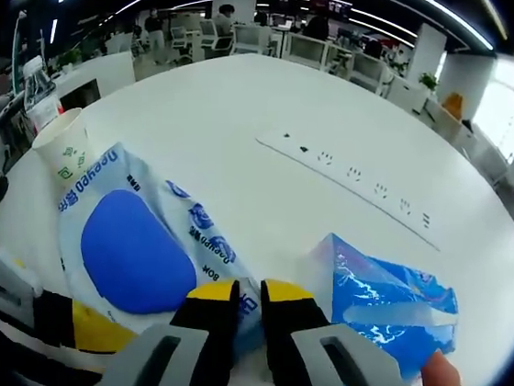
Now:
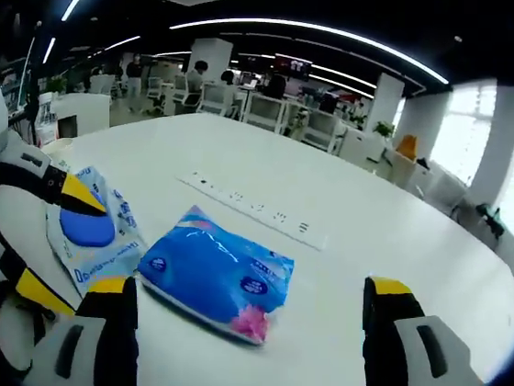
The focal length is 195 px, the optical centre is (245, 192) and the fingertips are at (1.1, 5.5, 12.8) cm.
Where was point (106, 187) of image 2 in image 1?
[152, 180]
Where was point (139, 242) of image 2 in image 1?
[253, 294]
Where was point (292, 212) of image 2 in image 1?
[412, 198]
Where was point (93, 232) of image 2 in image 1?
[154, 279]
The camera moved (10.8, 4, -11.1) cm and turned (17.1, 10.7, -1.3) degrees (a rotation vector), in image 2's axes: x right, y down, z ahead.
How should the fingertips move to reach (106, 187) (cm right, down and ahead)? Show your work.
Match in image 1: (152, 180)
Lens distortion: large, but it mostly cancels out here
Without the rotation = (152, 180) rotated by (-17.1, -10.7, 1.3) degrees = (98, 238)
Disparity in y = 238 - 187 = 51 px
Pixels from centre = 238 - 192 = 46 px
Depth = (focal length * move down - pixels from centre * move ahead) / disparity = (195 * 4 - 46 * (-11.1)) / 51 = (780 - (-510.6)) / 51 = 1290.6 / 51 = 25.3 cm
Right of the camera ≈ -22.2 cm
Down from the camera ≈ -0.8 cm
From the fingertips = (right, down, depth) - fingertips = (-22.2, -0.8, 25.3) - (1.1, 5.5, 12.8) = (-23.3, -6.3, 12.5) cm
Would closing now pinch that exact spot? no
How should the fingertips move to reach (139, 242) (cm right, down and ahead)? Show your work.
Match in image 1: (253, 294)
Lens distortion: large, but it mostly cancels out here
Without the rotation = (253, 294) rotated by (-17.1, -10.7, 1.3) degrees = (210, 387)
Disparity in y = 387 - 242 = 145 px
Pixels from centre = 387 - 192 = 195 px
Depth = (focal length * move down - pixels from centre * move ahead) / disparity = (195 * 4 - 195 * (-11.1)) / 145 = (780 - (-2164.5)) / 145 = 2944.5 / 145 = 20.3 cm
Right of the camera ≈ -12.6 cm
Down from the camera ≈ 5.9 cm
From the fingertips = (right, down, depth) - fingertips = (-12.6, 5.9, 20.3) - (1.1, 5.5, 12.8) = (-13.7, 0.4, 7.5) cm
Would closing now pinch that exact spot? no
